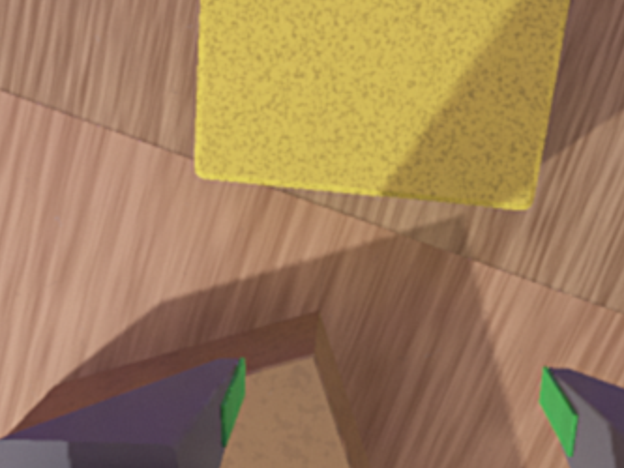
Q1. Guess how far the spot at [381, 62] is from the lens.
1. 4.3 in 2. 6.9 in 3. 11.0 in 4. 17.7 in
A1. 2.

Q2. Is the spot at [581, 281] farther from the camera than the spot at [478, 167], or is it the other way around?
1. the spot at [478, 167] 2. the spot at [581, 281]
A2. 2.

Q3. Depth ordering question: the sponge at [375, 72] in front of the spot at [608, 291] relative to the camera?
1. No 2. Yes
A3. 2.

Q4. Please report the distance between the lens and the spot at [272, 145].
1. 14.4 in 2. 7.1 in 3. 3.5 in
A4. 2.

